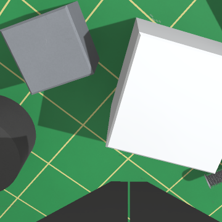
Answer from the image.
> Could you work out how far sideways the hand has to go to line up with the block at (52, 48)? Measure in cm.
Close to 3.6 cm to the left.
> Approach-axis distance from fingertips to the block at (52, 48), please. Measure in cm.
5.4 cm forward.
